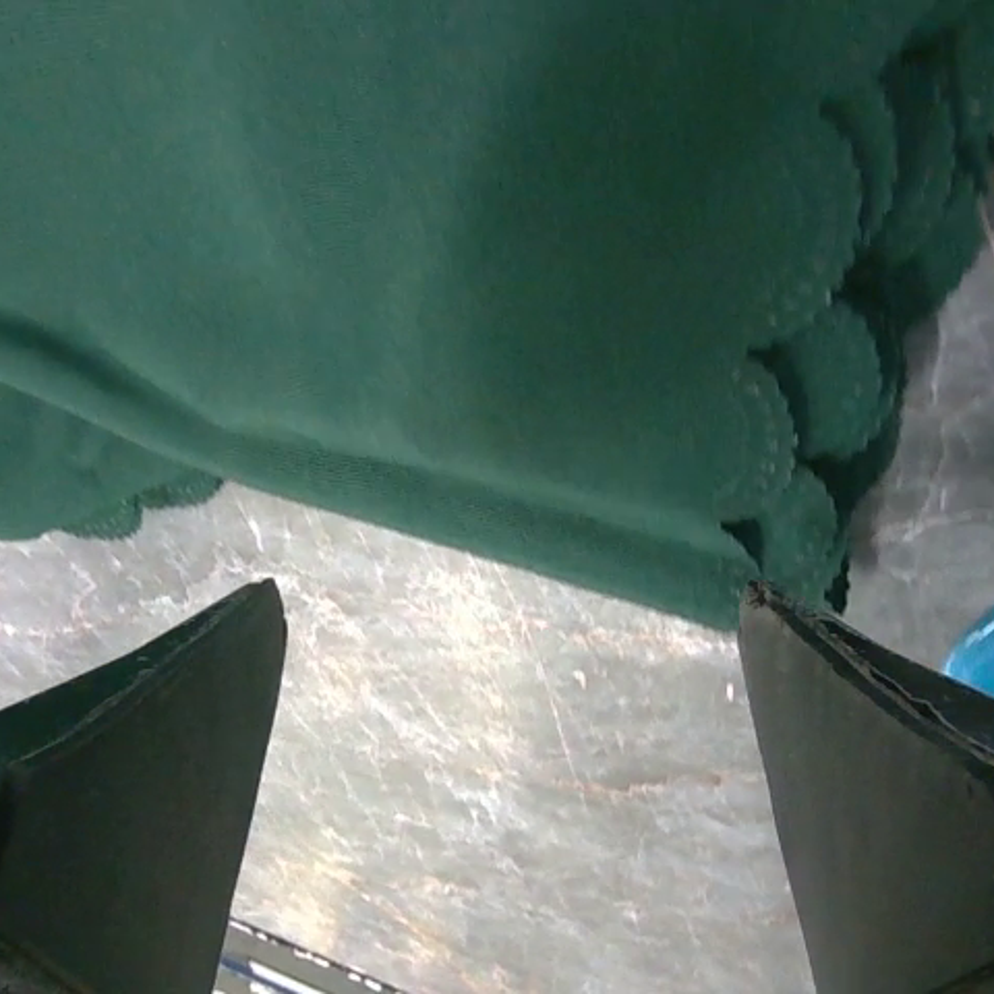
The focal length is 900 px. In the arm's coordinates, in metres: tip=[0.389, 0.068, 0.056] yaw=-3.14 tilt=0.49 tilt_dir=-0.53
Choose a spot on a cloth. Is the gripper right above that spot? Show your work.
Cloth: at (471, 270)
Spot straight below the gripper: (578, 499)
Offset right in the picture ≈ -0.022 m
Offset up in the picture ≈ 0.042 m
Picture right, in the arm's axes = (cos(yaw), sin(yaw)) = (cos(-3.14), sin(-3.14)) = (-1.000, -0.002)
Picture up, in the arm's axes = (-sin(yaw), cos(yaw)) = (0.002, -1.000)
Move = offset right * picture right + offset up * picture up = -0.022 * (-1.000, -0.002) + 0.042 * (0.002, -1.000) = (0.022, -0.042) m
New position = tip + move = (0.389, 0.068) + (0.022, -0.042) = (0.411, 0.026) m
Distance to move = sqrt(0.022^2 + (-0.042)^2) = 0.047 m
Lined up (within 0.02 m)? 0.047 >= 0.02, so no
